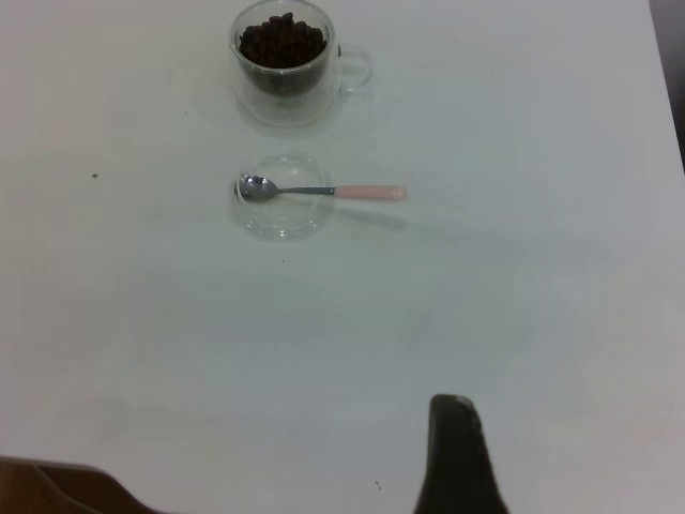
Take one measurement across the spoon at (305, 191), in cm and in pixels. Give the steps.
Real size ≈ 14.1 cm
Opposite edges: (238, 187), (401, 199)
Size in pixels = √((401 - 238)² + (199 - 187)²) = 163 px
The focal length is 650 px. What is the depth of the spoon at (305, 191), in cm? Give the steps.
Depth = focal length · real size / size in pixels = 650 · 14.1 / 163 = 56.2 cm
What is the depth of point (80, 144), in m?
0.587
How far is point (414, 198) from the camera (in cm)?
55.9
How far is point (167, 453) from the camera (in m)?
0.455
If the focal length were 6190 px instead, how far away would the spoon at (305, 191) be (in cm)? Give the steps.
Depth = focal length · real size / size in pixels = 6190 · 14.1 / 163 = 535.5 cm
